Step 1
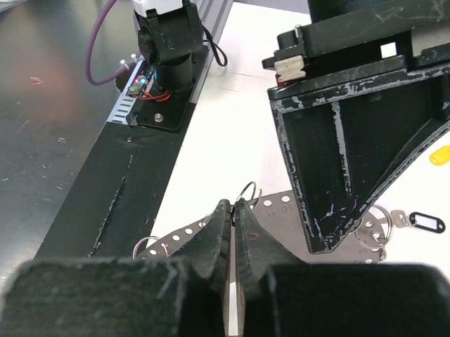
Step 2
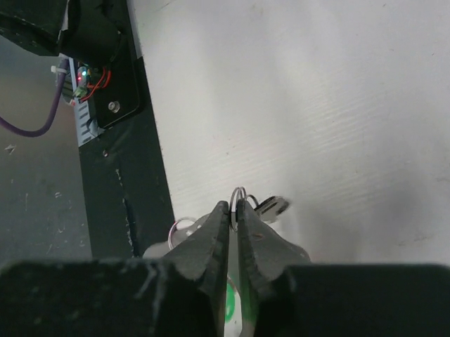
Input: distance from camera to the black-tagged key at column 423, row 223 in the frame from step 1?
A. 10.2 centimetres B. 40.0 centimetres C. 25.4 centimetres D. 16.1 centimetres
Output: B
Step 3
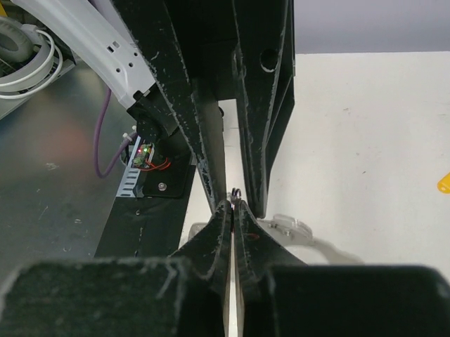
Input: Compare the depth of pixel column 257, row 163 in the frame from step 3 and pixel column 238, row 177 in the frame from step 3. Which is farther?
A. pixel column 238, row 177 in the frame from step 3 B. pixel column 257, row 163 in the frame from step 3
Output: A
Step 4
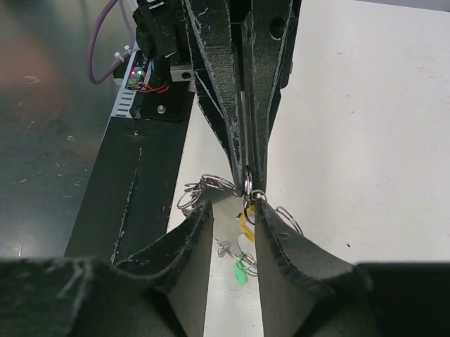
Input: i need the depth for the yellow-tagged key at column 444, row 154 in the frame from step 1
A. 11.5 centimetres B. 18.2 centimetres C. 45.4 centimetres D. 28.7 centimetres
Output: C
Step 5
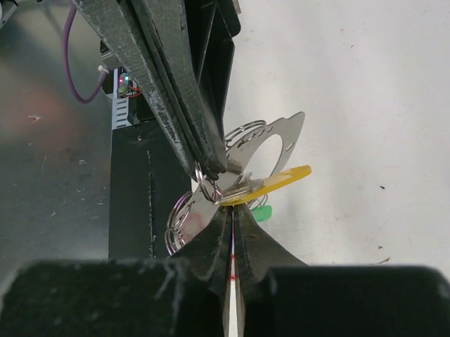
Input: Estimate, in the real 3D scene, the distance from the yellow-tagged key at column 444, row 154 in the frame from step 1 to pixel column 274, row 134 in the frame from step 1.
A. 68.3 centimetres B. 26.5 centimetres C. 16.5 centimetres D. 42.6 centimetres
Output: B
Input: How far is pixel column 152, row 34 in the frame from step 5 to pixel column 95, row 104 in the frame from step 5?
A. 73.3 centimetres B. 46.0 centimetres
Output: B
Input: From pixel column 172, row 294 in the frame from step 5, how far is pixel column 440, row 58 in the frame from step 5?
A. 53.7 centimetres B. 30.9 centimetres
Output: A
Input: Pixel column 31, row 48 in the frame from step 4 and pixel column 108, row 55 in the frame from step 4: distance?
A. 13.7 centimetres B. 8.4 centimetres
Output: A
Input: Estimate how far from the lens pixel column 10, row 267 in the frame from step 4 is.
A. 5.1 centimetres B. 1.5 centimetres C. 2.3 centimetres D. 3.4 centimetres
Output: D
